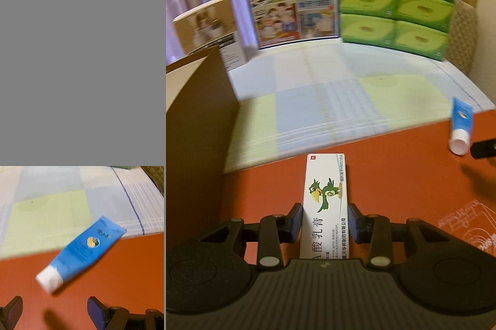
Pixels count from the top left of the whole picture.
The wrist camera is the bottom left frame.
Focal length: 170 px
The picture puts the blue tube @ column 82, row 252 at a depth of 22.3 cm.
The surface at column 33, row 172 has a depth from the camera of 38.3 cm.
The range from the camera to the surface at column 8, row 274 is 23.0 cm.
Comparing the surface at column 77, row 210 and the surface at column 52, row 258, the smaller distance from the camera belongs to the surface at column 52, row 258.
